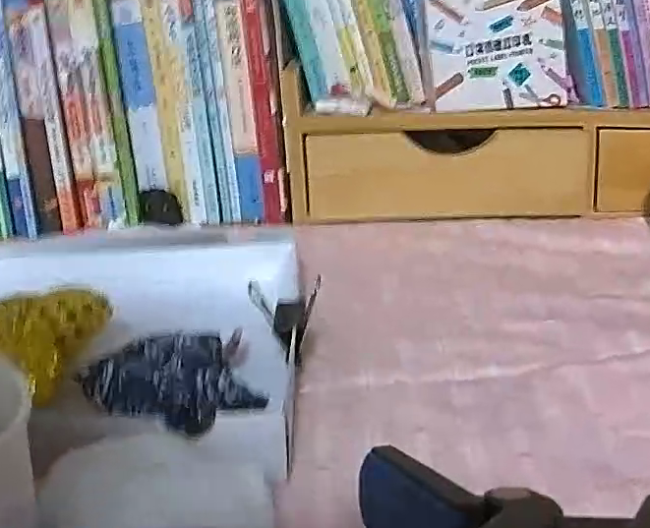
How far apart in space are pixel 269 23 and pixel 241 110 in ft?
0.267

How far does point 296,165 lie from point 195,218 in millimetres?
116

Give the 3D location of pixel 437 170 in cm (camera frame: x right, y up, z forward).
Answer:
(9.0, 7.3, 57.6)

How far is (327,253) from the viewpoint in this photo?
534mm

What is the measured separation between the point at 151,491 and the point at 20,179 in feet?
1.538

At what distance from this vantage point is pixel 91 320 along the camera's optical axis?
0.363 metres

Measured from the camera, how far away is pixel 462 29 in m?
0.559

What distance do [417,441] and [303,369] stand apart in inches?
3.37

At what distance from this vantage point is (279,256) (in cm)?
48.2

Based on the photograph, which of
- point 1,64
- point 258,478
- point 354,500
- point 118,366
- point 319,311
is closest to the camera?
point 258,478

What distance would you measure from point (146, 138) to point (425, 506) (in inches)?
22.33

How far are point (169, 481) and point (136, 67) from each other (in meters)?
0.464

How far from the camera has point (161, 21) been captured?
588mm

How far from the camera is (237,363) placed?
342 millimetres

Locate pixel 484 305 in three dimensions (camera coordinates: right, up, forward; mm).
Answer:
(98, -24, 442)

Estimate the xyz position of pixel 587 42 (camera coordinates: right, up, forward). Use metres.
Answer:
(0.228, 0.181, 0.571)

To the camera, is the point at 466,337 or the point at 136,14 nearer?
the point at 466,337

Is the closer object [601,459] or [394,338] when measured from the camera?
[601,459]

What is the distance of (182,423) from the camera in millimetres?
275

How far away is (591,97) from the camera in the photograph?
1.916ft

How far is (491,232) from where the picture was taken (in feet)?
1.842

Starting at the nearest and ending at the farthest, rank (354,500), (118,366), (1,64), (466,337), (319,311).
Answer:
(354,500) → (118,366) → (466,337) → (319,311) → (1,64)

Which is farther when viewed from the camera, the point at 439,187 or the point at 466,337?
the point at 439,187
